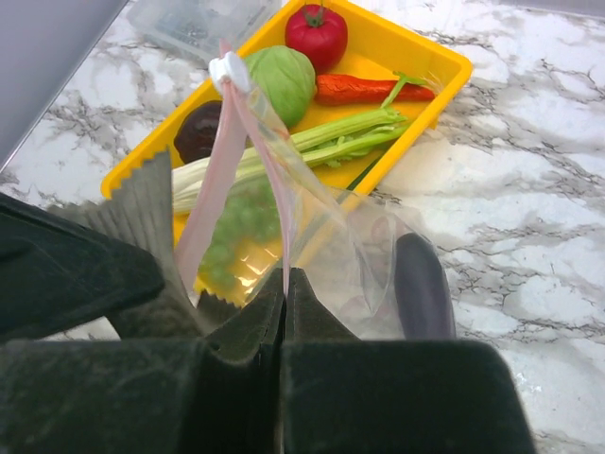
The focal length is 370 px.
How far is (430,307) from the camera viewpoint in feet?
1.141

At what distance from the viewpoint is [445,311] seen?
1.139ft

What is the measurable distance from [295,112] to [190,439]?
0.417 metres

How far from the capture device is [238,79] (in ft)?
0.490

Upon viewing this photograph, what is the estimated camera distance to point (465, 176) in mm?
418

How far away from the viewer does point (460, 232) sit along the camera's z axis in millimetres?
397

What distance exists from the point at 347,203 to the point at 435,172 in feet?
0.386

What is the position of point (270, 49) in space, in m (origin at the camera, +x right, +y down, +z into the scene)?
(-0.039, -0.203, 0.417)

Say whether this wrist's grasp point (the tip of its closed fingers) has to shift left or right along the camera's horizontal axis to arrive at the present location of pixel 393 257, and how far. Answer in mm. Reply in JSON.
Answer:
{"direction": "right", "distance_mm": 94}

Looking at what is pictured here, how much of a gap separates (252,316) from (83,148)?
54.3cm

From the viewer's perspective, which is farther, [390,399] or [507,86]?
[507,86]

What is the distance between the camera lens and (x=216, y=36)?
0.545 m

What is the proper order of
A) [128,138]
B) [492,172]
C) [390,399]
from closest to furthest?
[390,399] < [492,172] < [128,138]

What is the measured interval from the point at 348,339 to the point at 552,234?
390 millimetres

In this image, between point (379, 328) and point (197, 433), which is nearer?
point (197, 433)

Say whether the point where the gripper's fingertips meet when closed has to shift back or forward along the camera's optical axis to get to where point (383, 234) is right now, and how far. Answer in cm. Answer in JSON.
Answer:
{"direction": "forward", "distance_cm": 22.8}

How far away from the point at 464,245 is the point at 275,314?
0.343m

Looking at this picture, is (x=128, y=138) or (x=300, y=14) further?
(x=128, y=138)

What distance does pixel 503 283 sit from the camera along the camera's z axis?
372 millimetres

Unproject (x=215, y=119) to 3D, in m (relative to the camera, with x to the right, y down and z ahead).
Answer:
(-0.100, -0.122, 0.414)

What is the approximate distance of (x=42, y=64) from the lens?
1.922ft

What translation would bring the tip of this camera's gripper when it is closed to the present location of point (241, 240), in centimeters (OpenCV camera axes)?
(-6.3, -0.7, 25.6)

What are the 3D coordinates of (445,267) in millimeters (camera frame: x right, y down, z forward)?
(147, 40, 387)

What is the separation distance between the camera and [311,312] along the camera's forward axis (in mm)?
99

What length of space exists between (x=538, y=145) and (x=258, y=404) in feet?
1.536

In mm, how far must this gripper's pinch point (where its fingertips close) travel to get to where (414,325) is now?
239

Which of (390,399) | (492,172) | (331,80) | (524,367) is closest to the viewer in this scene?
(390,399)
